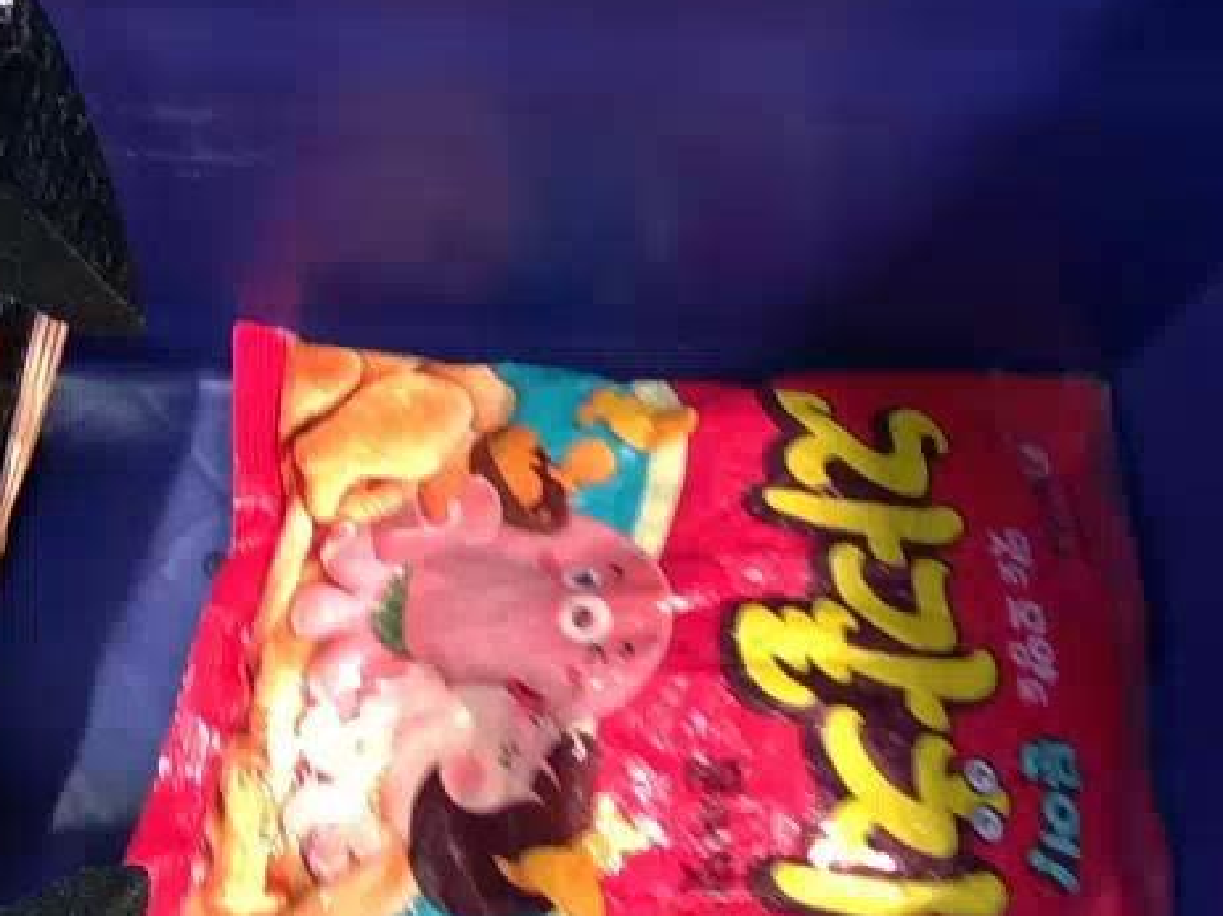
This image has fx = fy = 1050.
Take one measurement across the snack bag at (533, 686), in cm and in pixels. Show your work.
Physical size: about 22.0 cm
Edges: (194, 652), (1142, 749)
Size in pixels = sqrt((1142 - 194)^2 + (749 - 652)^2) = 953 px
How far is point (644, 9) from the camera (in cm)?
18.4
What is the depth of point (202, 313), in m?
0.274
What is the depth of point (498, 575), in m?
0.229
